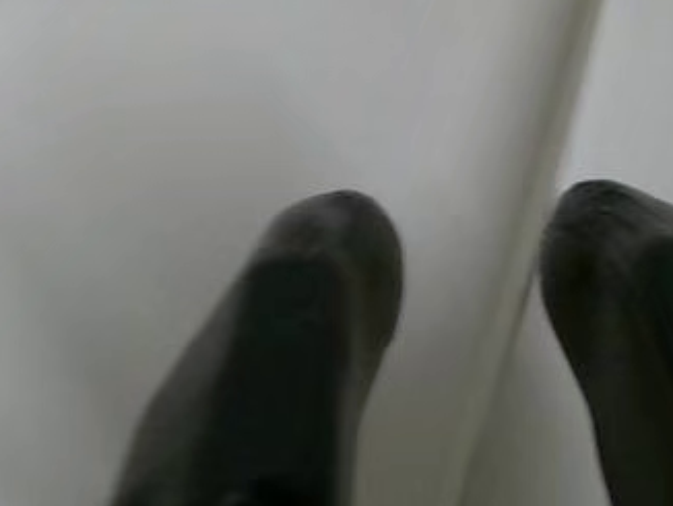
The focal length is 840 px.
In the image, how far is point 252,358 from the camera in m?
0.066

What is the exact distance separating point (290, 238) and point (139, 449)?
0.080ft

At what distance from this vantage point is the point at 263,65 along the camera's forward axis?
159 millimetres

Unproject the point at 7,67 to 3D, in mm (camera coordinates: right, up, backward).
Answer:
(-65, 37, -166)

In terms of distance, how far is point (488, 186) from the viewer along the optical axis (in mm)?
138

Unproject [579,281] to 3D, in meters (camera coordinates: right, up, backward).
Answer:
(0.025, -0.003, -0.085)

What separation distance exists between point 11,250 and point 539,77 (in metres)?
0.097

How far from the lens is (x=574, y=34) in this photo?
0.154 metres

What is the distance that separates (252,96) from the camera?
155mm

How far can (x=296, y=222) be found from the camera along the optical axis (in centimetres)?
8.6

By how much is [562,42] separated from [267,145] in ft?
0.193

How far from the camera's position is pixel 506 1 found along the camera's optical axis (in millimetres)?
157

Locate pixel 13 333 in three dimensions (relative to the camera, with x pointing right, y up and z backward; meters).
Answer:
(-0.051, -0.013, -0.138)

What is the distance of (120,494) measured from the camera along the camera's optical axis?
6.5 centimetres

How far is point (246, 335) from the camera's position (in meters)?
0.068
